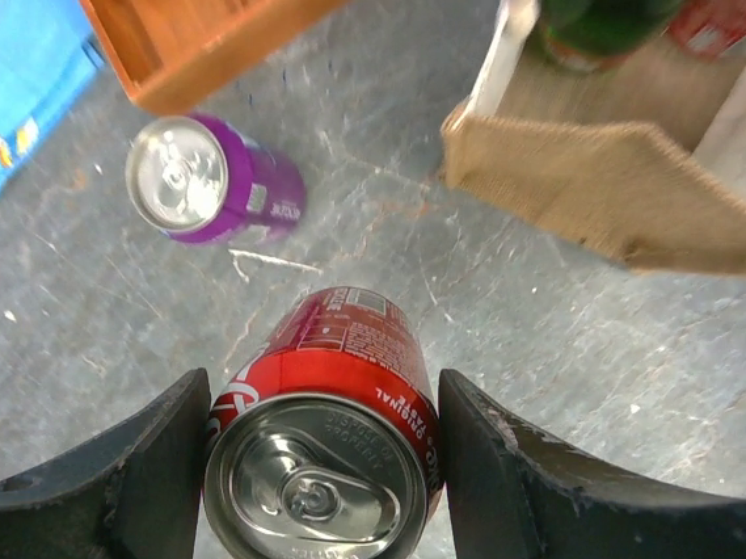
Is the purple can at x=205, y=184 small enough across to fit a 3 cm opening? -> Nope
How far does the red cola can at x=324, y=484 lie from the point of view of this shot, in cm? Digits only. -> 11.8
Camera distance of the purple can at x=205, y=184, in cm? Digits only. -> 24.3
